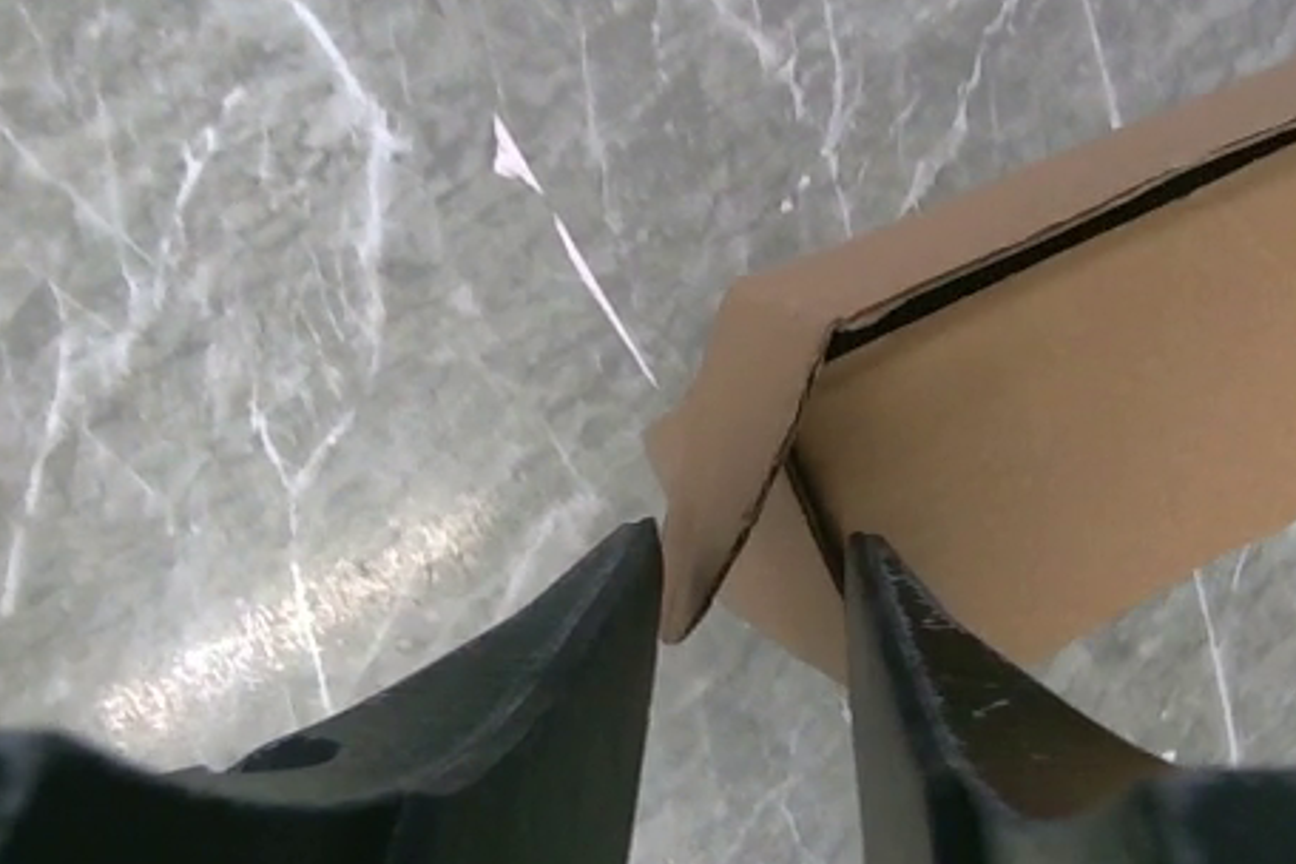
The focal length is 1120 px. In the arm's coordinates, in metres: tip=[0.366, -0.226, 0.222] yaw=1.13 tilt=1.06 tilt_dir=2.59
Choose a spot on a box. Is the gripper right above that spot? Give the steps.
Box: at (1254, 328)
Spot straight below the gripper: (644, 579)
Offset right in the picture ≈ 0.089 m
Offset up in the picture ≈ 0.040 m
Picture right, in the arm's axes = (cos(yaw), sin(yaw)) = (cos(1.13), sin(1.13)) = (0.427, 0.904)
Picture up, in the arm's axes = (-sin(yaw), cos(yaw)) = (-0.904, 0.427)
Move = offset right · picture right + offset up · picture up = 0.089 · (0.427, 0.904) + 0.040 · (-0.904, 0.427) = (0.002, 0.098) m
New position = tip + move = (0.366, -0.226) + (0.002, 0.098) = (0.368, -0.128) m
Length of the move = √(0.002² + 0.098²) = 0.098 m
Lined up (within 0.02 m)? 0.098 ≥ 0.02, so no
